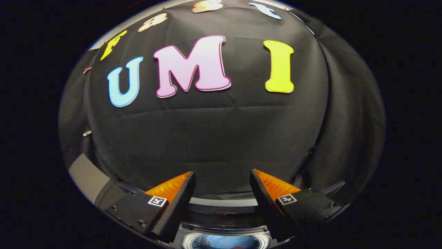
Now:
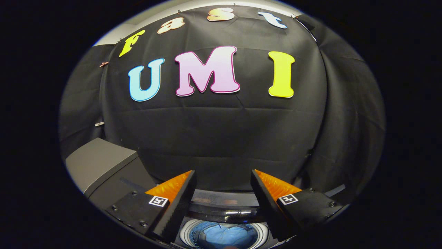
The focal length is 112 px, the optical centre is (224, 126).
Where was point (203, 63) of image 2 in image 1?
[186, 56]
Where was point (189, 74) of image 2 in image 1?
[170, 71]
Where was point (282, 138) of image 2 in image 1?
[282, 138]
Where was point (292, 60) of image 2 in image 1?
[291, 50]
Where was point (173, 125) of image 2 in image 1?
[158, 130]
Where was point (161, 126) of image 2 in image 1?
[146, 132]
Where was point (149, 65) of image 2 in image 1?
[127, 65]
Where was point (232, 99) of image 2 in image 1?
[222, 97]
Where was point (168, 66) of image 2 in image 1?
[147, 64]
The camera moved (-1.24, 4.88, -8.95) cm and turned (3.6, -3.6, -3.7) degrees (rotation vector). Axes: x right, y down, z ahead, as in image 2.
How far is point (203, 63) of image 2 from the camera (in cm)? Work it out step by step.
In image 1: (186, 56)
Lens distortion: too large to triangulate
Estimated depth ≈ 51.9 cm
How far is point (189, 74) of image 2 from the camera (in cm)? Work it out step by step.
In image 1: (170, 71)
Lens distortion: too large to triangulate
Estimated depth ≈ 54.6 cm
